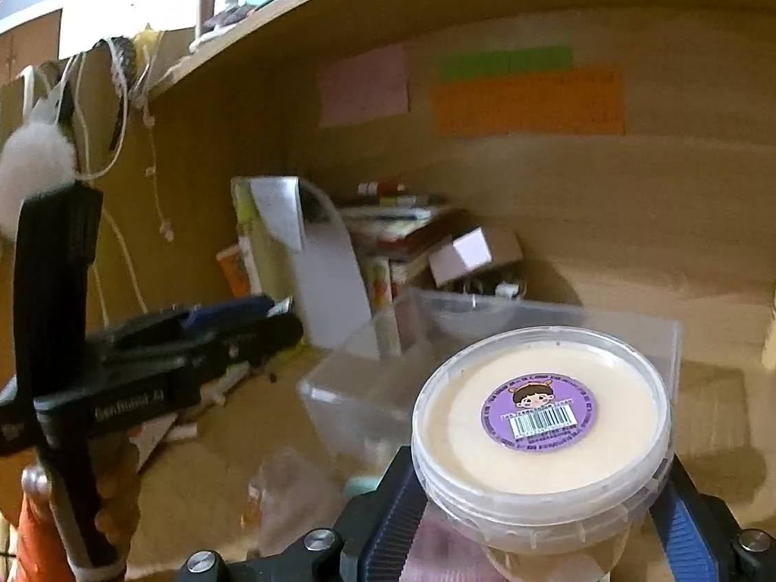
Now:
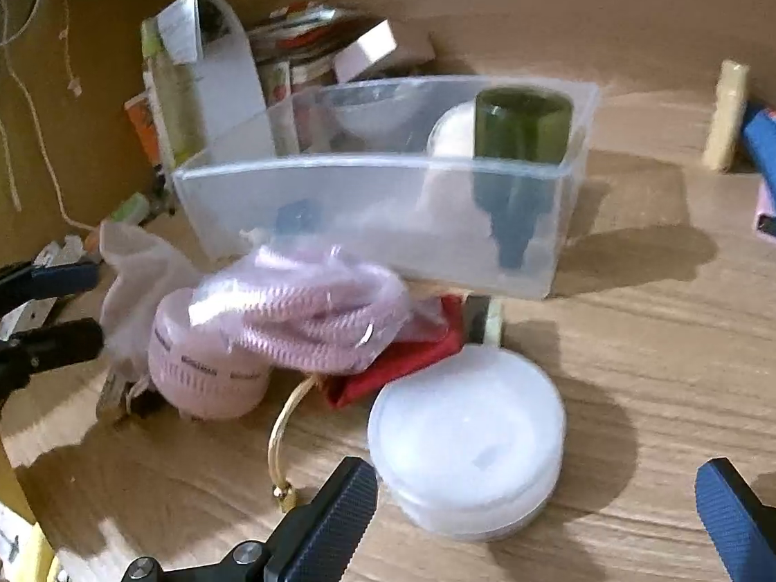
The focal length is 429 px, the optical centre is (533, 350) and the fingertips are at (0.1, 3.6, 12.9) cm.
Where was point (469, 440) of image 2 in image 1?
out of view
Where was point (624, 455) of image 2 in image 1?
out of view
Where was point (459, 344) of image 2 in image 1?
out of view
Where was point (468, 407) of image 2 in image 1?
out of view
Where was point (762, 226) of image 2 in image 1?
out of view
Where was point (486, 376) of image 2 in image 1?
out of view
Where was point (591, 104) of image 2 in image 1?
[675, 351]
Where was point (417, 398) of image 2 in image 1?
out of view
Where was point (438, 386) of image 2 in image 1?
out of view
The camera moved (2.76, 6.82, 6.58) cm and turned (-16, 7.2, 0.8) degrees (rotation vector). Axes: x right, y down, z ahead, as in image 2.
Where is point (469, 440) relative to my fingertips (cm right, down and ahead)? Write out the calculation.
In image 1: out of view, so can't triangulate
Depth by eye ~ 12.9 cm
Right of the camera = (x - centre x) * depth / focal length = (469 - 533) * 12.9 / 429 = -1.9 cm
Down from the camera = (y - centre y) * depth / focal length = (440 - 350) * 12.9 / 429 = 2.7 cm
Offset = (right, down, depth) - fingertips = (-1.9, 2.7, 12.9) - (0.1, 3.6, 12.9) = (-2.0, -0.9, 0.0) cm
Would closing now pinch that exact spot? maybe
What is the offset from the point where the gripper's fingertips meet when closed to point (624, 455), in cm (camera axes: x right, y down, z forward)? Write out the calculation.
In image 1: out of view, so can't triangulate
Depth by eye ~ 15.9 cm
Right of the camera ~ 3.5 cm
Down from the camera ~ 4.0 cm
Offset = (right, down, depth) - fingertips = (3.5, 4.0, 15.9) - (0.1, 3.6, 12.9) = (3.4, 0.4, 3.0) cm
Would closing now pinch that exact spot? no
